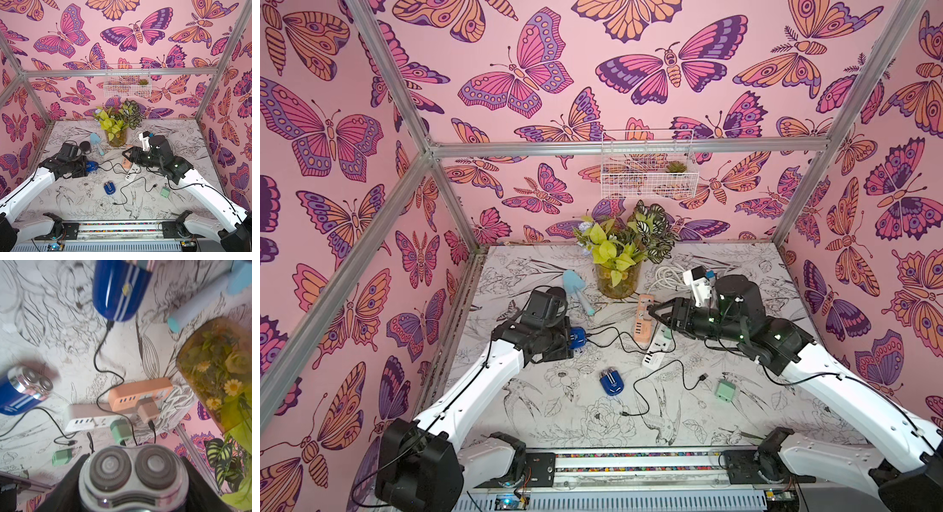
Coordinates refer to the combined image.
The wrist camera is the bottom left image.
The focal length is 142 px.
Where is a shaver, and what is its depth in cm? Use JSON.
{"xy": [133, 477], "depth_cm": 6.3}
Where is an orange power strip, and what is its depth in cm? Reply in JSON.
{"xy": [140, 392], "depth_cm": 30.7}
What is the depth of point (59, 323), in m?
0.166
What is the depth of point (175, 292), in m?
0.201
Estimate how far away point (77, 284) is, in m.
0.147
